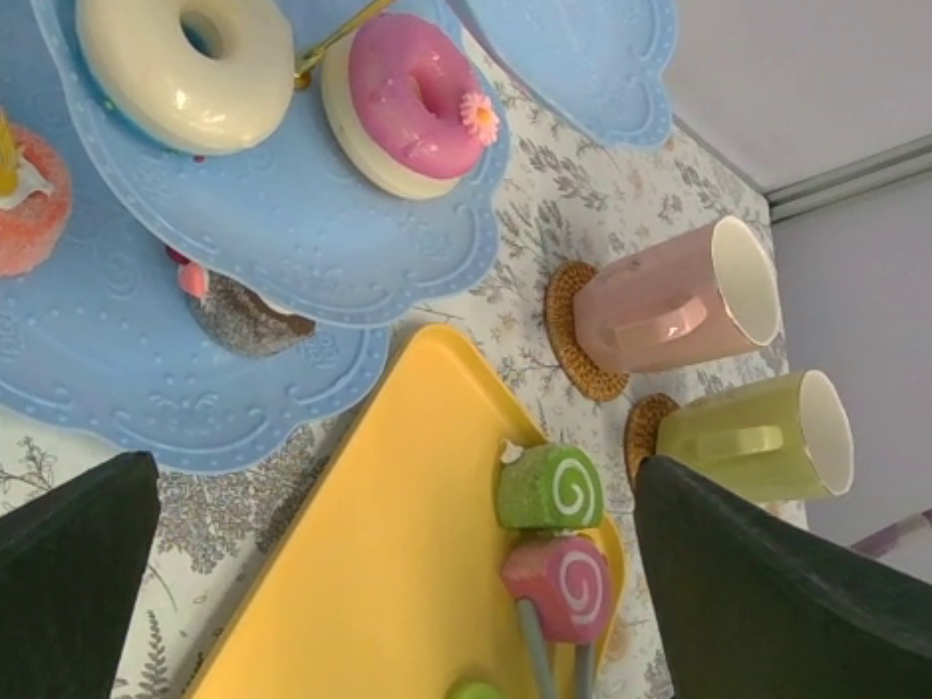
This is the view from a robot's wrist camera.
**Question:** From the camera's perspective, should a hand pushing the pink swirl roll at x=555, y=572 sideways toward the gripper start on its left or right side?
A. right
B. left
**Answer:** A

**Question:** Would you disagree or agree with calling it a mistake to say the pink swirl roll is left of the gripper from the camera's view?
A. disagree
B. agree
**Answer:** B

